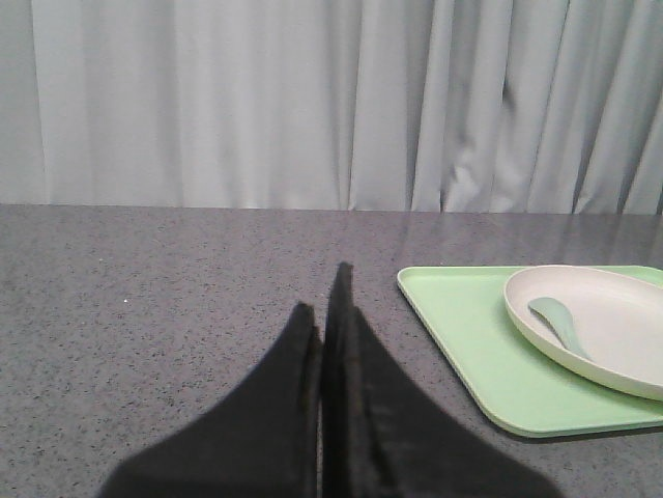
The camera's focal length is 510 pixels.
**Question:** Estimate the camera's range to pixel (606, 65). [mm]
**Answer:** 836 millimetres.

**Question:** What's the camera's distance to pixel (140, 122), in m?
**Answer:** The camera is 0.712 metres from pixel (140, 122).

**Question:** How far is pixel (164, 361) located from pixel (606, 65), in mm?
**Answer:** That's roughly 808 millimetres.

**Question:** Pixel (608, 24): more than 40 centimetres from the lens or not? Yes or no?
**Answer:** yes

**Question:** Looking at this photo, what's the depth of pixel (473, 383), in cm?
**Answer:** 42.8 centimetres from the camera.

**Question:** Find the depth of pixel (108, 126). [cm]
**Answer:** Approximately 70.4 centimetres.

